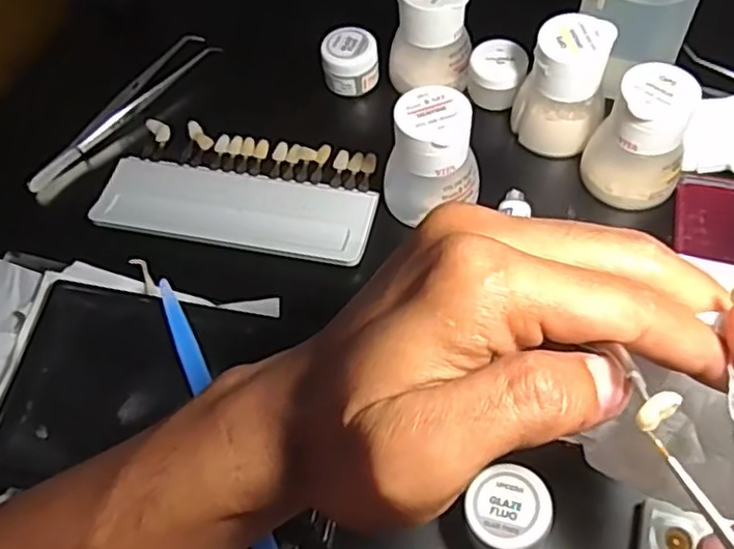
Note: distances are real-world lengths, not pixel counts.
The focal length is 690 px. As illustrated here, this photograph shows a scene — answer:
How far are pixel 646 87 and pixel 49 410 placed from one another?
0.310m

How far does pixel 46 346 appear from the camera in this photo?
320 millimetres

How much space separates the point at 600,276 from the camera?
16.9 cm

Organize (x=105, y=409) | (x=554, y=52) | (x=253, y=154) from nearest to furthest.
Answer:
(x=105, y=409) → (x=554, y=52) → (x=253, y=154)

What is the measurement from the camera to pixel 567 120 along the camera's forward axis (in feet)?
1.213

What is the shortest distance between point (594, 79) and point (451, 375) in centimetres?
24.3

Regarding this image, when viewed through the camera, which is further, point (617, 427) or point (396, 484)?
point (617, 427)

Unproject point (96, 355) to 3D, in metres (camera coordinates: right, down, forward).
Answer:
(-0.122, 0.037, 0.313)

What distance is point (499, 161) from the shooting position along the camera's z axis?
0.437 meters

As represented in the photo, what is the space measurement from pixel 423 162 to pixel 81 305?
6.87 inches

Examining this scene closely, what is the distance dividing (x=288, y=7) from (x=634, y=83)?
1.006ft

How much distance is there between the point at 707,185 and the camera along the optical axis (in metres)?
0.359

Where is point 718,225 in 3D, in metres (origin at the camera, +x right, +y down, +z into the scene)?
(0.177, -0.025, 0.345)

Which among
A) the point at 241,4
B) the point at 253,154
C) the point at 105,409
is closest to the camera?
the point at 105,409

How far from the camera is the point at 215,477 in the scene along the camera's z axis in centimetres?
19.7

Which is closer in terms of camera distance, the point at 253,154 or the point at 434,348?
the point at 434,348

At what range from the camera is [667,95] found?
12.67 inches

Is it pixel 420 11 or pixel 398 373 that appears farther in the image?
pixel 420 11

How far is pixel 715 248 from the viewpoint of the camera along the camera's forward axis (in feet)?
1.112

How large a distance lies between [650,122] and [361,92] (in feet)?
0.559

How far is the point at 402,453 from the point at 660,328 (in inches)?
2.81

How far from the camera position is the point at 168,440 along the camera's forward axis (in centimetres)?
21.1

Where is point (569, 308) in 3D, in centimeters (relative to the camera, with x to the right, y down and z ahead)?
(4.9, 0.8, 16.5)
